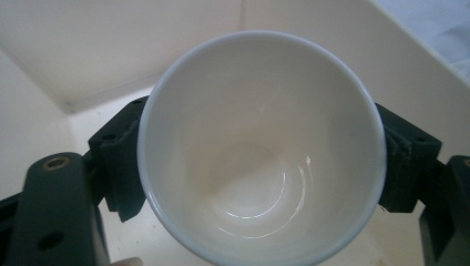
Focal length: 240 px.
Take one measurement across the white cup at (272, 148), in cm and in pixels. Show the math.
True size: about 8.1 cm
Opposite edges: (138, 148), (385, 148)
Apparent size = 385 - 138 = 247 px
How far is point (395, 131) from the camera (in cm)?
7.9
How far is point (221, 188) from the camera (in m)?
0.123
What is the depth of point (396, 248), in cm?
18.5
